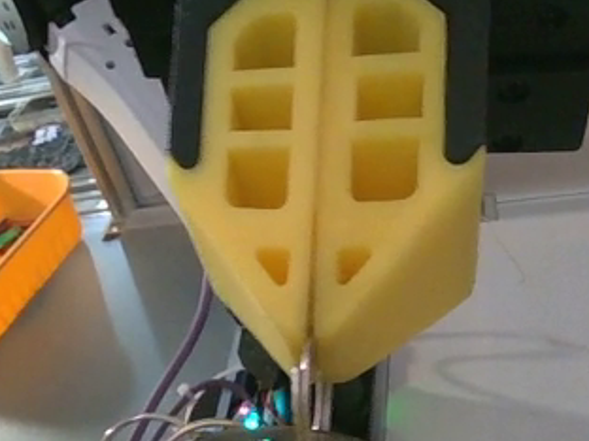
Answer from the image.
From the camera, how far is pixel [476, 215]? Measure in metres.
Roughly 0.115 m.

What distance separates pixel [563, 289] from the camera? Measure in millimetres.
Roughly 576 mm.

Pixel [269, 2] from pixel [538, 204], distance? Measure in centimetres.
Roughly 59.2 cm.

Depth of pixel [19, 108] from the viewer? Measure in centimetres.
Roughly 106.5 cm.

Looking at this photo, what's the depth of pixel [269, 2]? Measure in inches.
Roughly 5.0 in.

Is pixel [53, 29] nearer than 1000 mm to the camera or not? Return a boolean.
True

